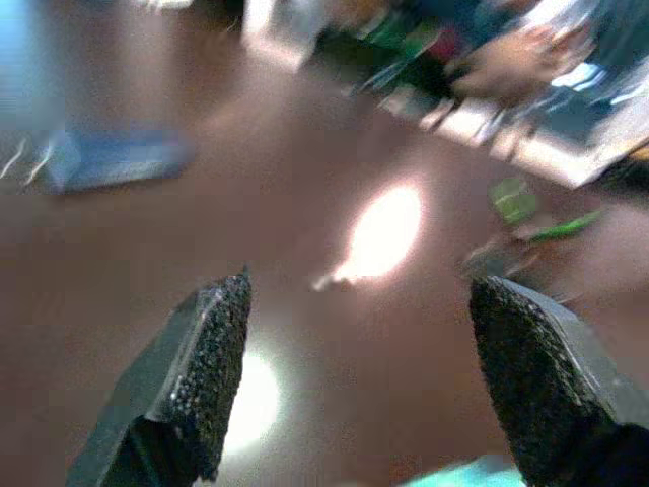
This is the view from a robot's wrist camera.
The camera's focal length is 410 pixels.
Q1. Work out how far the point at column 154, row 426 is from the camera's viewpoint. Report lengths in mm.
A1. 66 millimetres.

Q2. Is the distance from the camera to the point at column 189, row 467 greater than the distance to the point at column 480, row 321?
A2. No.

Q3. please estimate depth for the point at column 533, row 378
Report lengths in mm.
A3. 81 millimetres.

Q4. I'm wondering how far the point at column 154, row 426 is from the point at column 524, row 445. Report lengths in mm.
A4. 71 millimetres.

